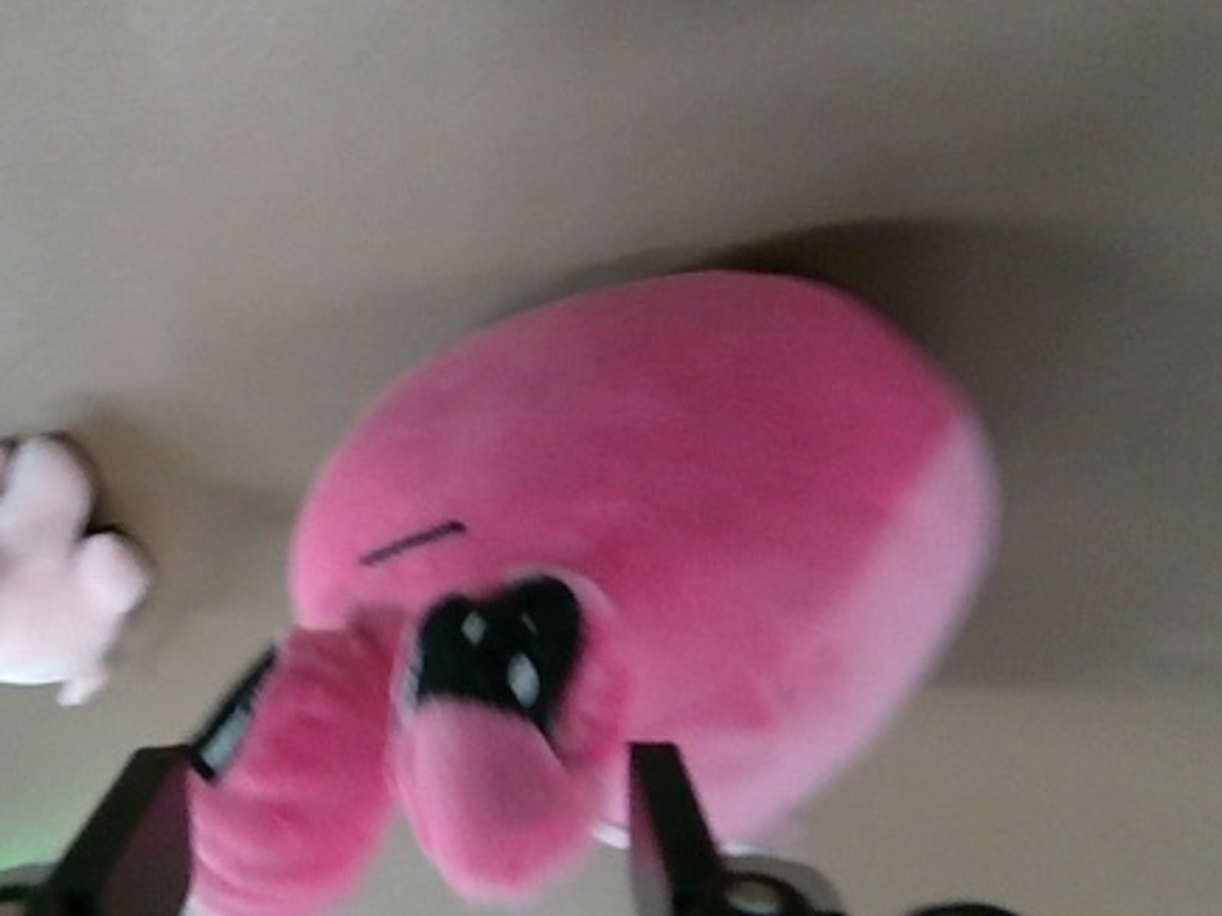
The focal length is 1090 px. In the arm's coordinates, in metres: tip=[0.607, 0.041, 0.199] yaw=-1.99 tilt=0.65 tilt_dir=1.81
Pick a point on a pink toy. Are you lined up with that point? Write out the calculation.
Pink toy: pixel (686, 507)
Where the gripper would land, going straight down: (421, 770)
Gap right in the picture ≈ 0.016 m
Gap up in the picture ≈ 0.013 m
Picture right, in the arm's axes = (cos(yaw), sin(yaw)) = (cos(-1.99), sin(-1.99)) = (-0.407, -0.913)
Picture up, in the arm's axes = (-sin(yaw), cos(yaw)) = (0.913, -0.407)
Move = gap right × picture right + gap up × picture up = 0.016 × (-0.407, -0.913) + 0.013 × (0.913, -0.407) = (0.005, -0.020) m
New position = tip + move = (0.607, 0.041) + (0.005, -0.020) = (0.612, 0.021) m
Length of the move = √(0.005² + (-0.020)²) = 0.021 m
Lined up (within 0.02 m)? 0.021 ≥ 0.02, so no
